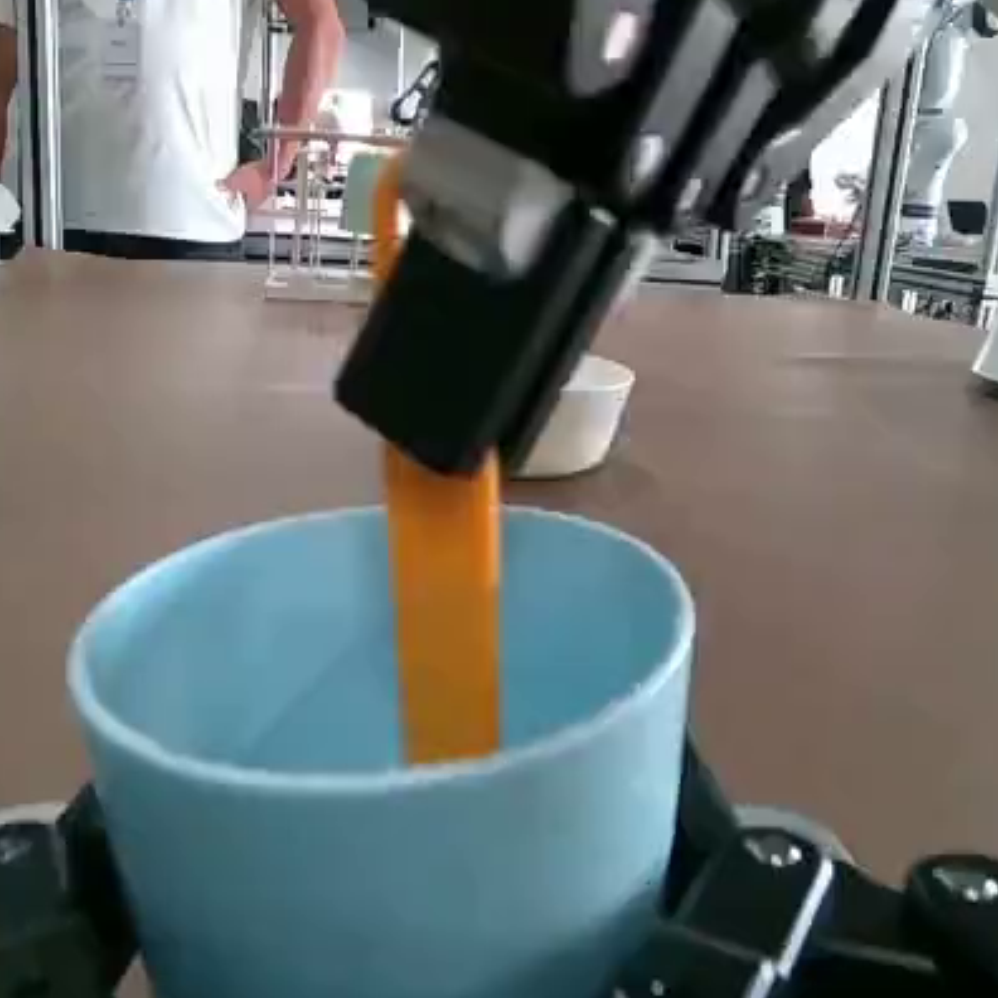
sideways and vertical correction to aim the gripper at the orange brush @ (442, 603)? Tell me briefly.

Move the gripper 0.2 inches right and 1.1 inches up.

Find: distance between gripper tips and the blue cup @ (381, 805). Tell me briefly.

My estimate: 2.9 inches.

